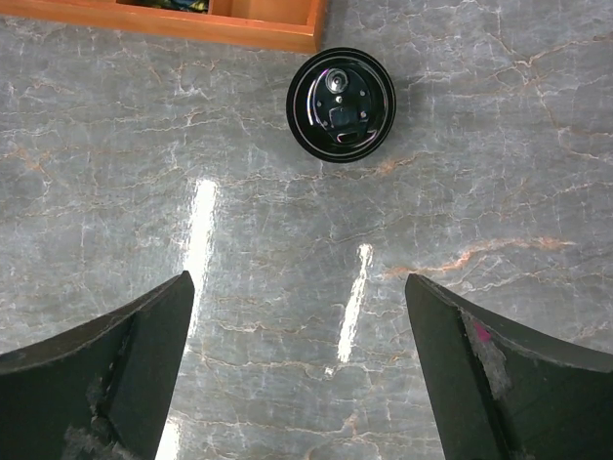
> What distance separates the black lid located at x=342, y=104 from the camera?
0.324 meters
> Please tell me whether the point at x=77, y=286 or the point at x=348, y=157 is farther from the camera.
The point at x=77, y=286
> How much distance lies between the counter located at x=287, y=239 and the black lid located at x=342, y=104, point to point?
0.137 meters
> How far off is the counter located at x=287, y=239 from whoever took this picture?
0.377 meters
